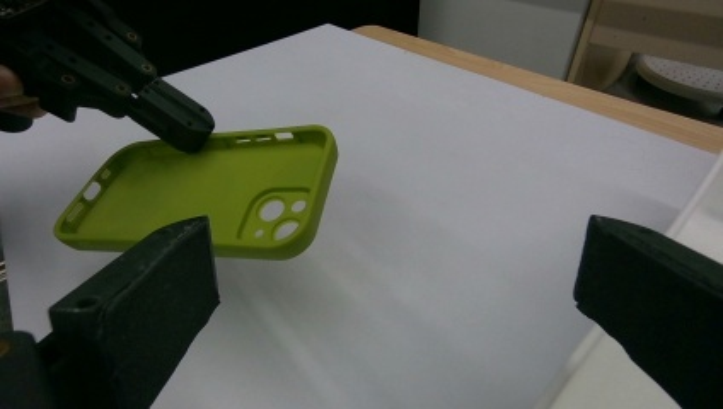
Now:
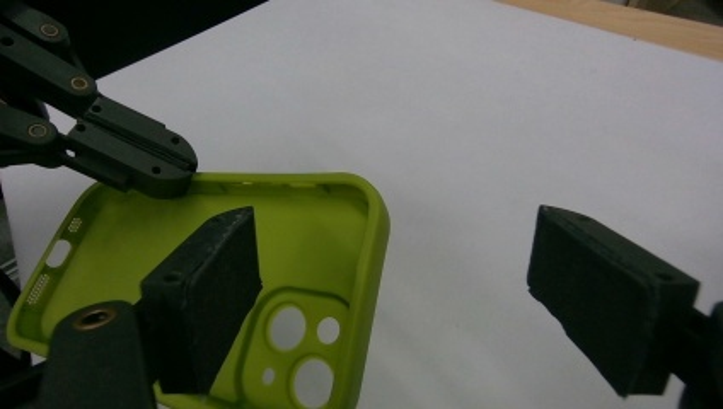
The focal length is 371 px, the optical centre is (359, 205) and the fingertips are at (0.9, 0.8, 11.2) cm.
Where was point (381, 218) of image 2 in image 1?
[331, 148]
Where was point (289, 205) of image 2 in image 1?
[274, 149]
